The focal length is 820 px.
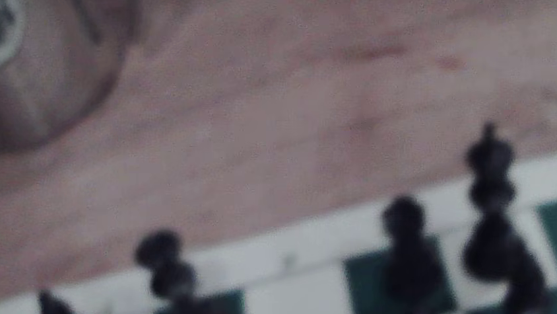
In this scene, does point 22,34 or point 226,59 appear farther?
point 226,59

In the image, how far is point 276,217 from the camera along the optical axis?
13.29 inches

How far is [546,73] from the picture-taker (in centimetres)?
35.9

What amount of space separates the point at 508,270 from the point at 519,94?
10.8 cm

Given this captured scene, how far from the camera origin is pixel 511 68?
1.205 ft

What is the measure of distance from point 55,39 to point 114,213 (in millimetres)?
98

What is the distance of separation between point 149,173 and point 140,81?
0.08 m

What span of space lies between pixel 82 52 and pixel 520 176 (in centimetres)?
22.9

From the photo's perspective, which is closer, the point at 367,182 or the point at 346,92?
the point at 367,182

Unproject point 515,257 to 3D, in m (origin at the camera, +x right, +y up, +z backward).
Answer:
(0.081, -0.034, -0.268)

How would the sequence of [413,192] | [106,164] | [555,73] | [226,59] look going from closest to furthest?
[413,192]
[555,73]
[106,164]
[226,59]

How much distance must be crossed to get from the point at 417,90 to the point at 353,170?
5.6 centimetres

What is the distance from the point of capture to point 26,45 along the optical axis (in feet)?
1.25

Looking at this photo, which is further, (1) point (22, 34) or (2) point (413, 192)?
(1) point (22, 34)

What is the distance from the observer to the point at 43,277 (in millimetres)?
349

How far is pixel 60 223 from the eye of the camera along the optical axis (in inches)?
14.63

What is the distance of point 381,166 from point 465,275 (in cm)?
7.0

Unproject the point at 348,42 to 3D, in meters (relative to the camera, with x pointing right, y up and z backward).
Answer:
(0.035, 0.059, -0.414)

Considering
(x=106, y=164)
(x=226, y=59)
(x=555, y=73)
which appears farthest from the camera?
(x=226, y=59)

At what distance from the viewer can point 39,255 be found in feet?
1.18

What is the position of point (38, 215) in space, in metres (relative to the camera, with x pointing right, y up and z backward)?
(-0.116, -0.027, -0.379)

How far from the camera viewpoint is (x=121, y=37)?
0.46 metres

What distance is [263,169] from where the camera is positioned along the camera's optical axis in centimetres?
36.1
